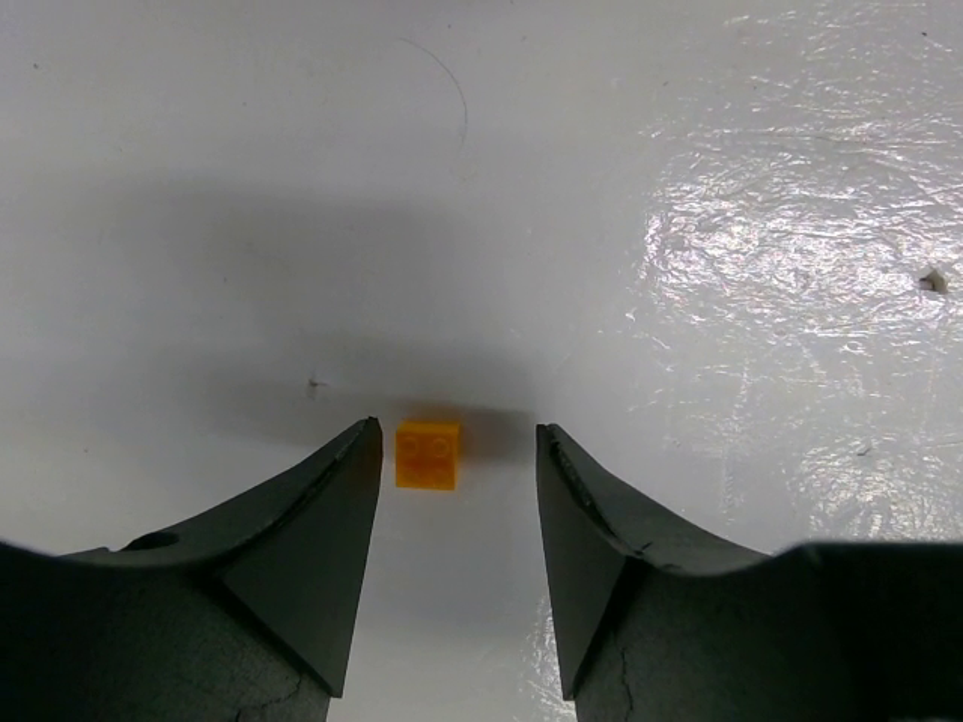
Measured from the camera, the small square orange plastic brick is 15 cm away.
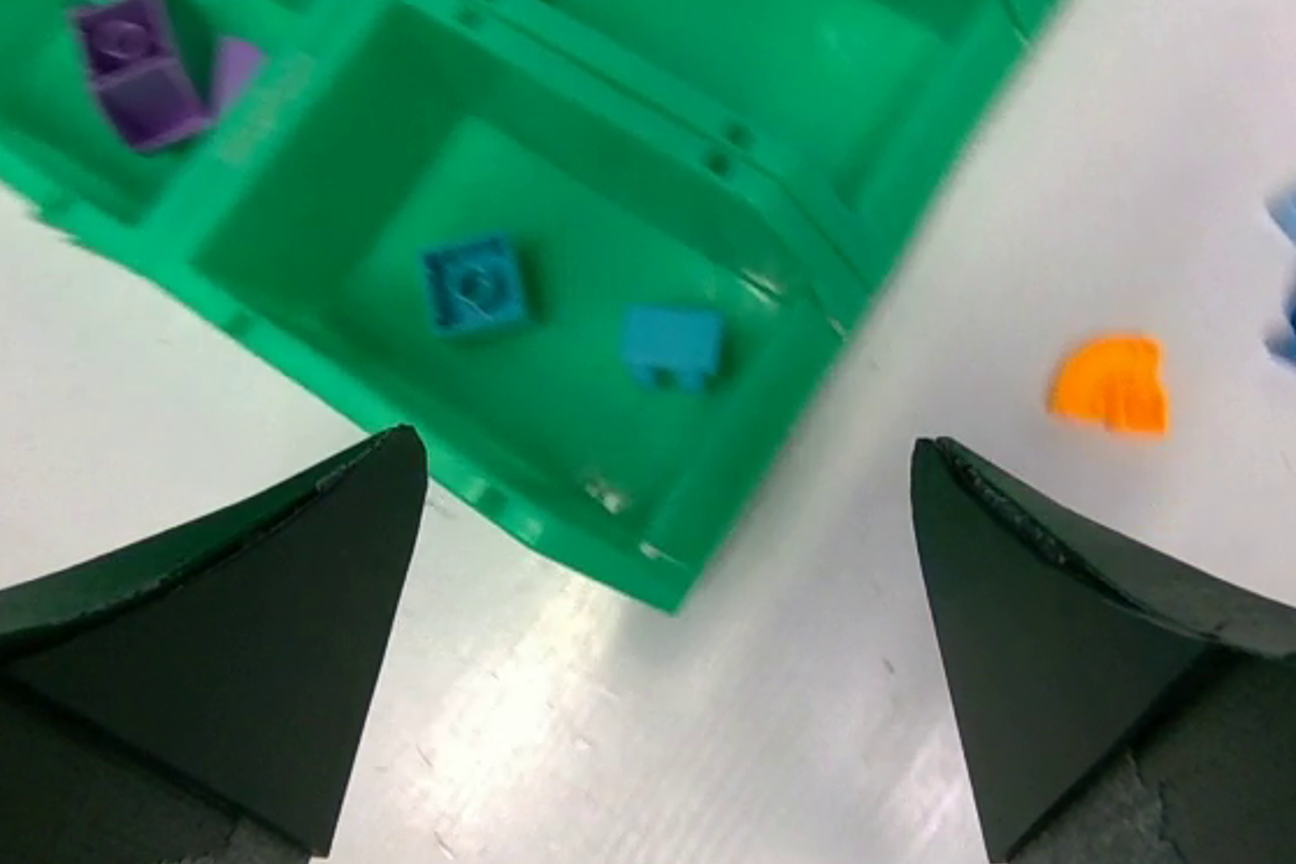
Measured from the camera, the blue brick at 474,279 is 32 cm away.
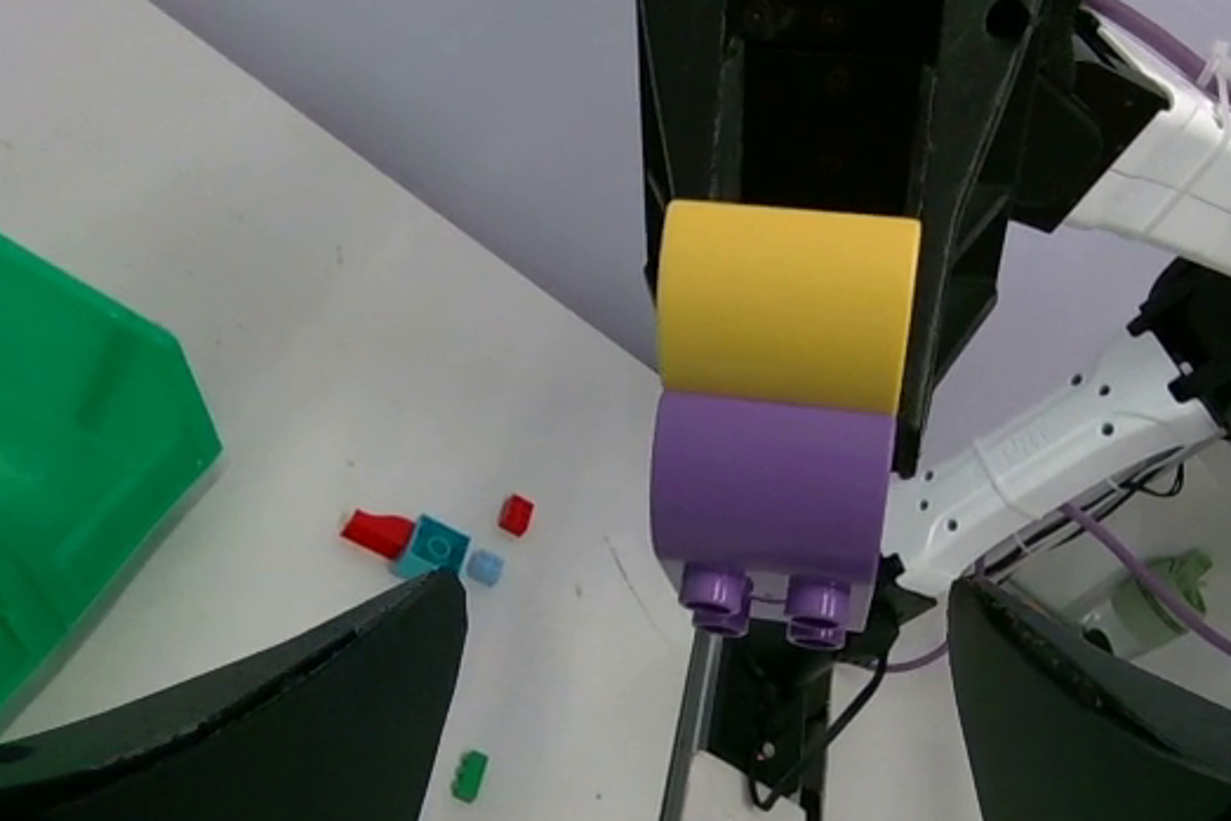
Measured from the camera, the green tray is 43 cm away.
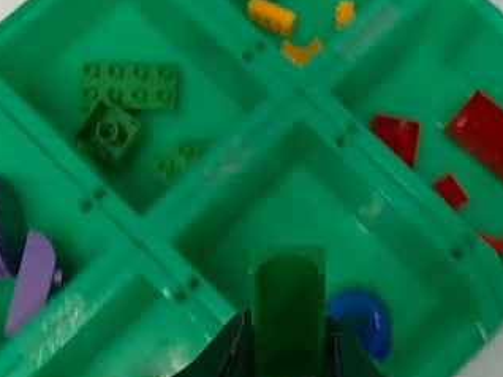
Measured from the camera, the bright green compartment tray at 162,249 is 33 cm away.
